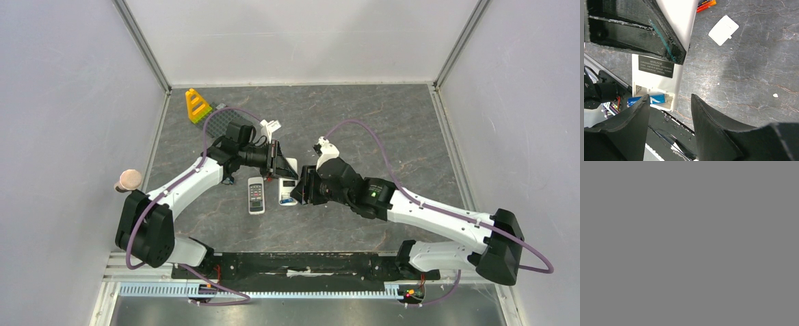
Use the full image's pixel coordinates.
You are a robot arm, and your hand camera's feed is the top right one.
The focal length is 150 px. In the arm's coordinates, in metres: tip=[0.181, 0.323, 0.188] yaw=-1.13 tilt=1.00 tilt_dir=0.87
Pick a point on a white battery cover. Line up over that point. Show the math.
White battery cover: at (722, 30)
Where the gripper would land: (675, 96)
Offset right in the picture ~ 0.012 m
Offset up in the picture ~ 0.114 m
Picture right, in the arm's axes = (cos(yaw), sin(yaw)) = (cos(-1.13), sin(-1.13)) = (0.427, -0.904)
Picture up, in the arm's axes = (-sin(yaw), cos(yaw)) = (0.904, 0.427)
Move = offset right * picture right + offset up * picture up = 0.012 * (0.427, -0.904) + 0.114 * (0.904, 0.427) = (0.108, 0.038) m
Goal = tip + move = (0.181, 0.323) + (0.108, 0.038) = (0.289, 0.361) m
Distance to move = sqrt(0.108**2 + 0.038**2) = 0.114 m
Lined up already (within 0.02 m)? 0.114 >= 0.02, so no
